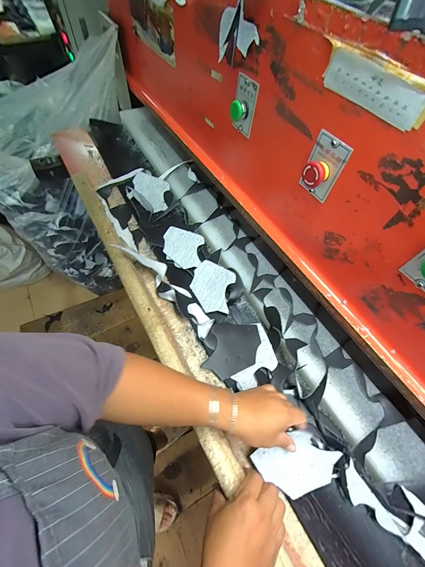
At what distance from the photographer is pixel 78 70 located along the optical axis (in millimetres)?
746

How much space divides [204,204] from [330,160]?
1.201 feet

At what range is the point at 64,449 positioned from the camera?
20.5 centimetres

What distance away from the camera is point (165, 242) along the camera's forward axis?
0.603 metres

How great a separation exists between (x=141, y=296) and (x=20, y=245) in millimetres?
1264

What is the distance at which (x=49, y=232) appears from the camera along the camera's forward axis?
1012 millimetres

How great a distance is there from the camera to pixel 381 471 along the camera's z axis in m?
0.377

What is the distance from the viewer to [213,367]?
45.2 cm

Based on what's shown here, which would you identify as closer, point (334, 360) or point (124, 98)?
point (334, 360)

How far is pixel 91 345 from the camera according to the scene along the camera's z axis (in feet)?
0.991

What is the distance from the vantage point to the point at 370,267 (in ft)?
1.234

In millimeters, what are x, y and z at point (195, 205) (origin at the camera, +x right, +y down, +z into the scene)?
(-48, -215, 665)

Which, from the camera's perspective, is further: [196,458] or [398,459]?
[196,458]

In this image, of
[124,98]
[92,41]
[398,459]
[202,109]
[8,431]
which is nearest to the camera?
[8,431]

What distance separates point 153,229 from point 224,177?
223 millimetres

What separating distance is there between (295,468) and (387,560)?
0.553 feet

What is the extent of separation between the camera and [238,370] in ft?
1.494

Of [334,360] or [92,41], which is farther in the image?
[92,41]

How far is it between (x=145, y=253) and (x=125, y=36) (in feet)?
2.270

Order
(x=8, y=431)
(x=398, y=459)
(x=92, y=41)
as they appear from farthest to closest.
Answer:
(x=92, y=41) > (x=398, y=459) > (x=8, y=431)

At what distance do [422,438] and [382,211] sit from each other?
39.7cm

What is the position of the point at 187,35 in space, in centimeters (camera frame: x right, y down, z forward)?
(-5.5, -55.4, 53.7)

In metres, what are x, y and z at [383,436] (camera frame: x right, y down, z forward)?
(0.286, 0.256, 0.401)
